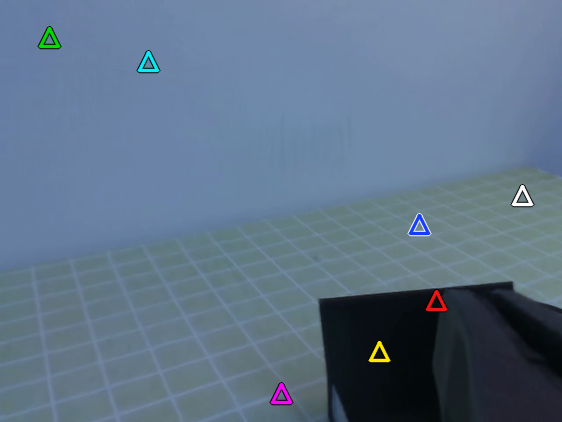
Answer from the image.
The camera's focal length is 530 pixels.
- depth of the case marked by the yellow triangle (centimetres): 44.0
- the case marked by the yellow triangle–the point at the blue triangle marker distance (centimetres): 39.3
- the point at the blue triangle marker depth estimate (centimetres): 79.8
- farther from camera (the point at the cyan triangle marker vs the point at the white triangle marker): point at the white triangle marker
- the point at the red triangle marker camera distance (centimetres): 44.7
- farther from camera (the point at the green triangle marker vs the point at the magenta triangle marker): point at the green triangle marker
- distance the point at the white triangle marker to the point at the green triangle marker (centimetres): 75.3
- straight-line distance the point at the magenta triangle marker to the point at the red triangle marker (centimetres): 15.8
